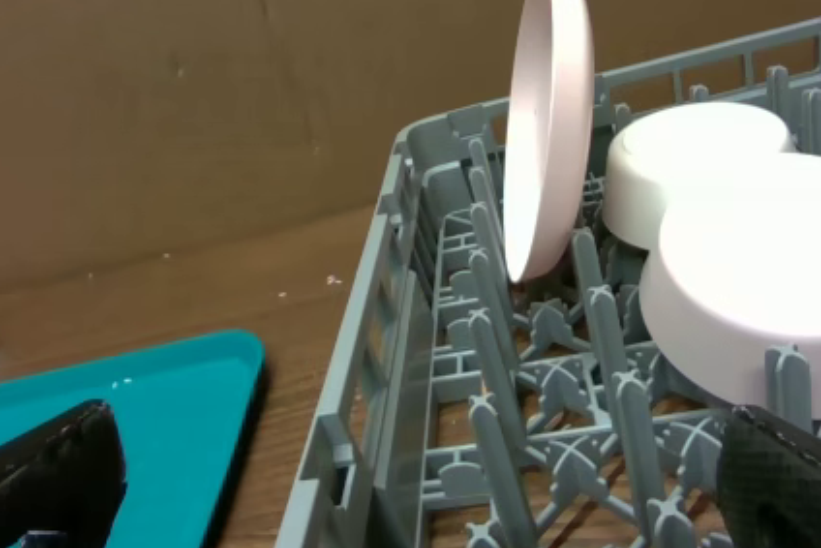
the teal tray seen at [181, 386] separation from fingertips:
16 in.
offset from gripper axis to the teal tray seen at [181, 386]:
Left by 7 in; down by 9 in.
